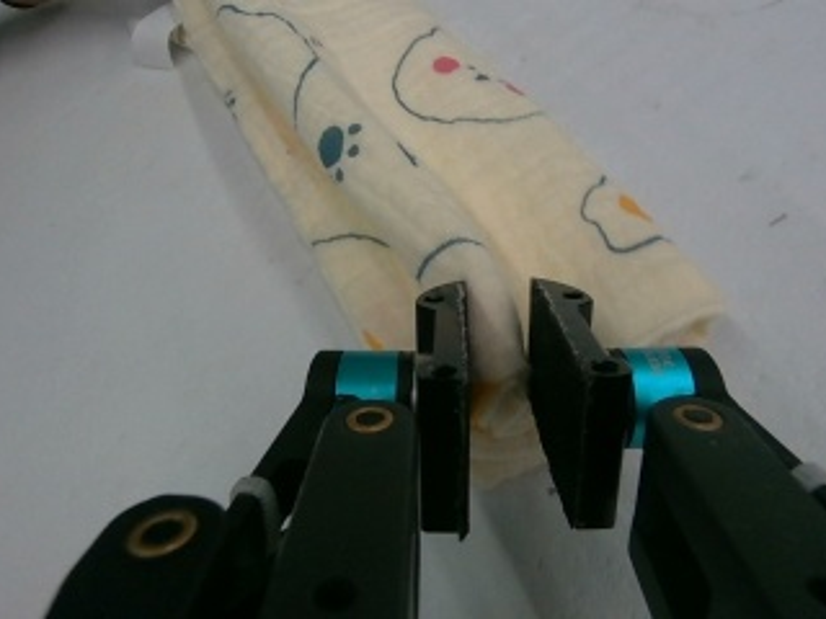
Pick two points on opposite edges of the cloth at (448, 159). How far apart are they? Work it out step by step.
True span: about 7.6 cm
Endpoints: (321, 263), (525, 97)
Span in the image = sqrt((525 - 321)^2 + (263 - 97)^2) = 263 px
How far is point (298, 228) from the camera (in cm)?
16.7
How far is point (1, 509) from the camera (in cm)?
15.0
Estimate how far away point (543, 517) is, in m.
0.11
